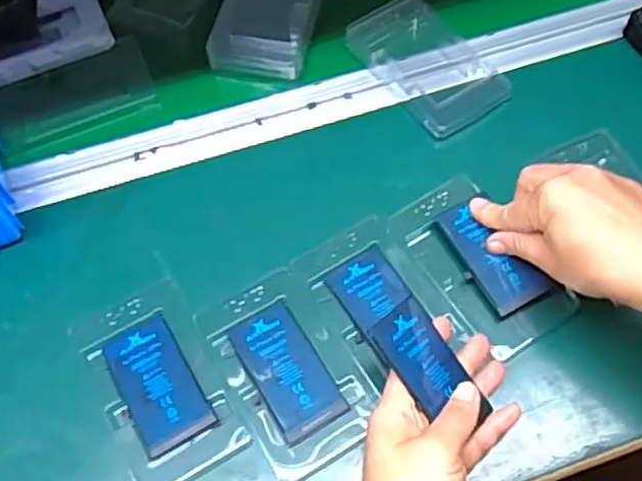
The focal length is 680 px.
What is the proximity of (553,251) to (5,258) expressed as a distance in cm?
36.6

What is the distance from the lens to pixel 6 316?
1.525ft

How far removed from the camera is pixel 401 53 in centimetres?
57.3

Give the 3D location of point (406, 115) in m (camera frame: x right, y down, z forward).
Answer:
(0.066, -0.095, 0.517)

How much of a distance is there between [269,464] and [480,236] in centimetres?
20.4

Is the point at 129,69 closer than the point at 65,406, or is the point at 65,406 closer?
the point at 65,406

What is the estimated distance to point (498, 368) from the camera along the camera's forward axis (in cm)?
42.2

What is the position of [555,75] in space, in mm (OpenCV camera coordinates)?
(188, -132, 536)

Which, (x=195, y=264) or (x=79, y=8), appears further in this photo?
(x=79, y=8)

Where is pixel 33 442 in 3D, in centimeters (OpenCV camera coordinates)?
(-17.7, 12.6, 42.6)

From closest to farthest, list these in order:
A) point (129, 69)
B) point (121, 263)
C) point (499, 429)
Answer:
point (499, 429), point (121, 263), point (129, 69)

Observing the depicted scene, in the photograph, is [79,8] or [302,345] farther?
[79,8]

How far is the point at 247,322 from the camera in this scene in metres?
0.448

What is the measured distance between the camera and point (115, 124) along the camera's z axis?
0.543m

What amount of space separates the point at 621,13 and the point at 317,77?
0.818 feet

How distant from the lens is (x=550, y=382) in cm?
42.5

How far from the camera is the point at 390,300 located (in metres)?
0.450

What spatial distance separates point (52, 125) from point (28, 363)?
19.7 centimetres

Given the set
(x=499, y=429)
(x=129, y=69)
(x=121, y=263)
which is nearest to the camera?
(x=499, y=429)

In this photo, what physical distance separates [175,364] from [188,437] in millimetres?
48

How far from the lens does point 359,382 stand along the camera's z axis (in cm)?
42.8

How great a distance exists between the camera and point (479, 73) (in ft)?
1.742
